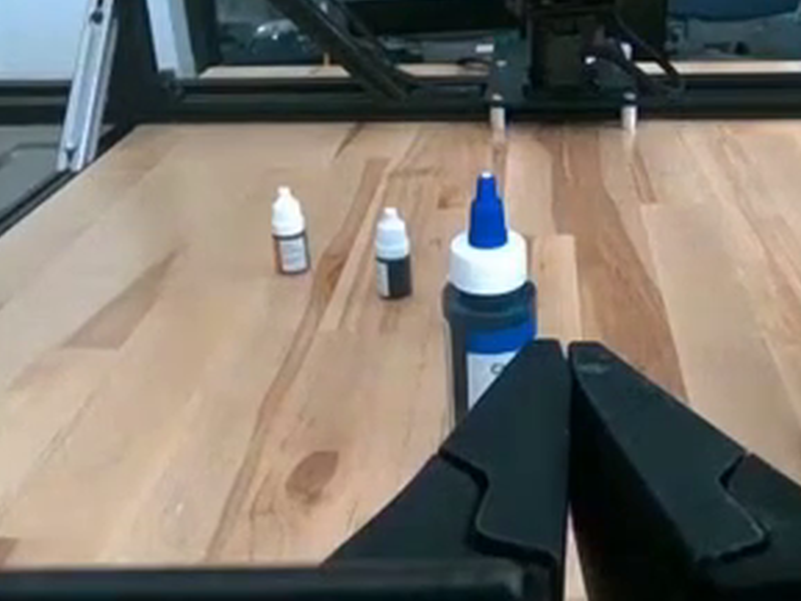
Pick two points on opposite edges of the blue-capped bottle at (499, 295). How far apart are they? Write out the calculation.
Real size ≈ 3.2 cm
Endpoints: (443, 300), (534, 292)
Size in pixels = √((534 − 443)² + (300 − 292)²) = 91 px
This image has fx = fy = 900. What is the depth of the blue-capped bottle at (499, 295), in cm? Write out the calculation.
Depth = focal length × real size / size in pixels = 900 × 3.2 / 91 = 31.6 cm
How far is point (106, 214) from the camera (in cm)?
59.8
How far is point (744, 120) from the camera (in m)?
0.74
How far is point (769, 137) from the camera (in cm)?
70.2
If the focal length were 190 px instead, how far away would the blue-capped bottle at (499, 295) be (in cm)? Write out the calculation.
Depth = focal length × real size / size in pixels = 190 × 3.2 / 91 = 6.7 cm
